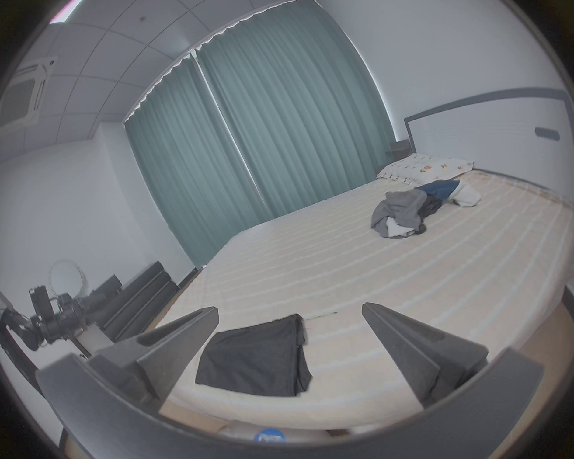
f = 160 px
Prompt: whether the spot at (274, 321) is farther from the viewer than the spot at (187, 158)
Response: No.

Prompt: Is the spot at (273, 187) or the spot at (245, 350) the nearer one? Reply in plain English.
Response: It's the spot at (245, 350).

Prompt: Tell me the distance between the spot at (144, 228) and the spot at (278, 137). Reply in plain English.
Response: Straight line: 7.1 ft.

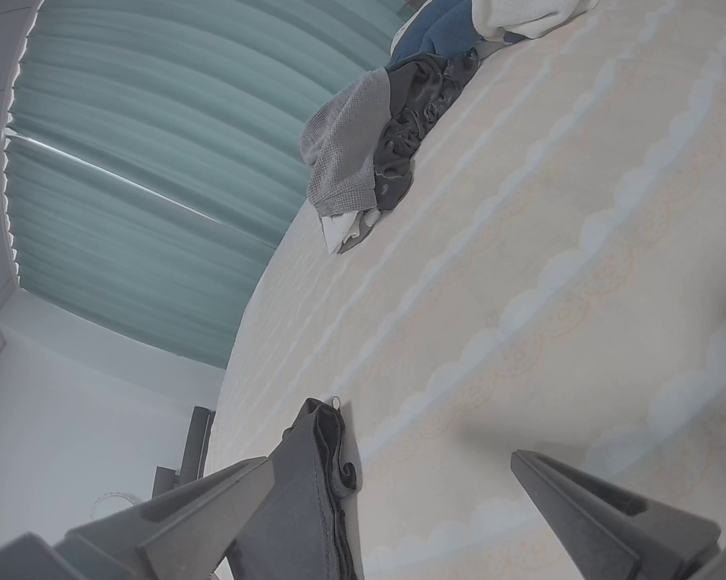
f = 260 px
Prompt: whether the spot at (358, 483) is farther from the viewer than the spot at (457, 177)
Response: No.

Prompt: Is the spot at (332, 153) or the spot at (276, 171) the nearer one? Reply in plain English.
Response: It's the spot at (332, 153).

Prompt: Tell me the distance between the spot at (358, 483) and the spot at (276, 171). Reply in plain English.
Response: Straight line: 5.4 ft.

